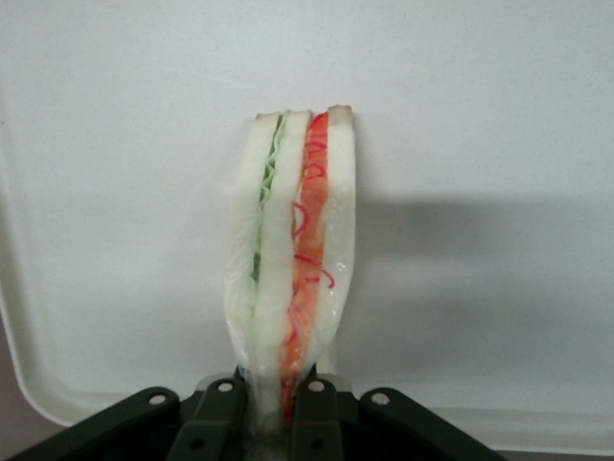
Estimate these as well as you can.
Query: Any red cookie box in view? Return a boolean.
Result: False
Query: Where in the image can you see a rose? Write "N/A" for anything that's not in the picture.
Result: N/A
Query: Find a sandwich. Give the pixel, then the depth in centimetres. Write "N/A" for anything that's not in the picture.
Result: <293, 250>, 14.0 cm
